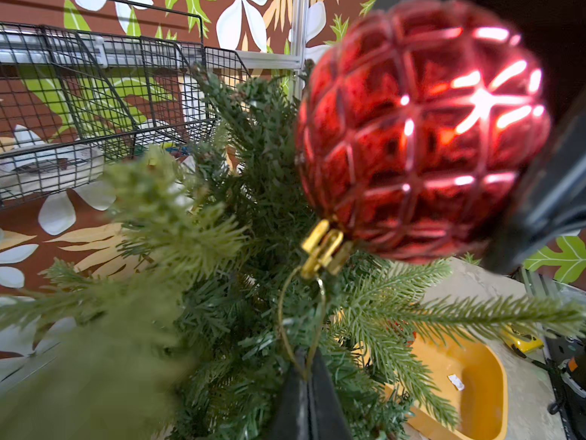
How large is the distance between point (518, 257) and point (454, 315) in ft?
0.29

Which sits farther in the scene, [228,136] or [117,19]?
[117,19]

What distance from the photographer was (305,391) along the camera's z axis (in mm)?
71

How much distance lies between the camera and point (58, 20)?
0.32 m

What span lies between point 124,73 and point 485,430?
68.2 centimetres

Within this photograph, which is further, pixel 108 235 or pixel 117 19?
pixel 108 235

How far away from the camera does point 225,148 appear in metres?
0.14

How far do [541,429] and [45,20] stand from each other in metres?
0.83

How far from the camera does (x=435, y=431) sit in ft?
1.03

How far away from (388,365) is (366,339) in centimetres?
1.8

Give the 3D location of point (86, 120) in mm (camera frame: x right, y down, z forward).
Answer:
(-293, -133, 375)

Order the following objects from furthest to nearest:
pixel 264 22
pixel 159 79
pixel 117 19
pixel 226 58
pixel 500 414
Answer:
pixel 264 22 > pixel 226 58 > pixel 159 79 > pixel 117 19 > pixel 500 414

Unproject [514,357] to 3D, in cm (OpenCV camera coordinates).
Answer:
(40.8, 23.6, 44.3)

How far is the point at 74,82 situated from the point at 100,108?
0.04 meters

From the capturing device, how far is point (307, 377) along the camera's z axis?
76mm

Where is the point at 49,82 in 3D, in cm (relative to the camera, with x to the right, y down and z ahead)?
(-30.1, -16.0, 33.0)

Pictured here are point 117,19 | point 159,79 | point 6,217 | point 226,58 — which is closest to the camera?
point 6,217

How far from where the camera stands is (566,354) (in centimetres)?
43.6

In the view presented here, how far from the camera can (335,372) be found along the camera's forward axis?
0.14 m

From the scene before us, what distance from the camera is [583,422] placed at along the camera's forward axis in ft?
1.17

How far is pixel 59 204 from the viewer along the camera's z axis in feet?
1.27

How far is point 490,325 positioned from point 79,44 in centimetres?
47.7

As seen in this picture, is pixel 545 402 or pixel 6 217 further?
pixel 545 402
